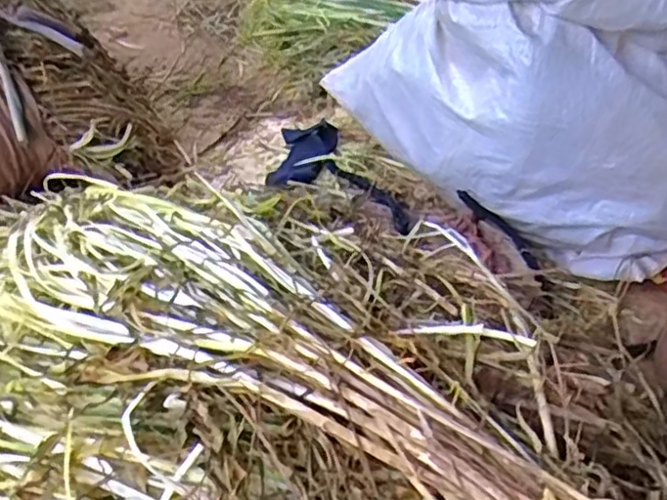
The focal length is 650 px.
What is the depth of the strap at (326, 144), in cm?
95.7
